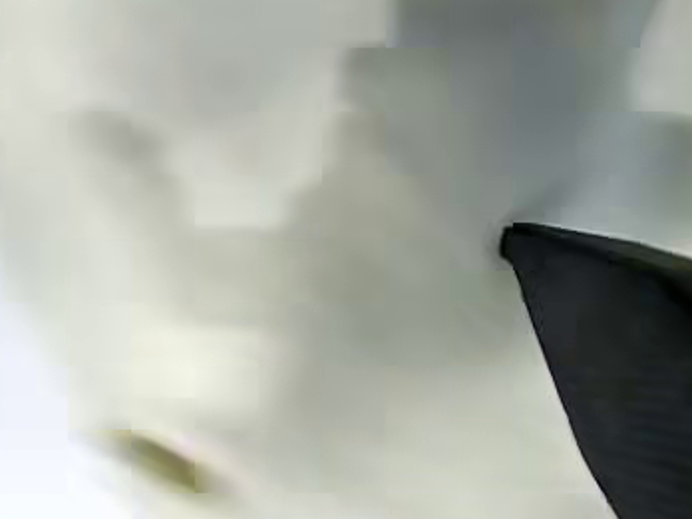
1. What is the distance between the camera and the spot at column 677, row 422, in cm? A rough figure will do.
7
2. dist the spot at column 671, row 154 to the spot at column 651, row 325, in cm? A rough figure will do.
4
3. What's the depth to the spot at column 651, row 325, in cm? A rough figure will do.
7
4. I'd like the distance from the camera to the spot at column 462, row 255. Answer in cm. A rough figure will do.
10
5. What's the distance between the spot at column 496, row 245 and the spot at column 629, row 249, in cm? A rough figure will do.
2
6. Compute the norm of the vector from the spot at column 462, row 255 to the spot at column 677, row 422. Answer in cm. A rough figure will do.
4
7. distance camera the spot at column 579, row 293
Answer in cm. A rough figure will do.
8
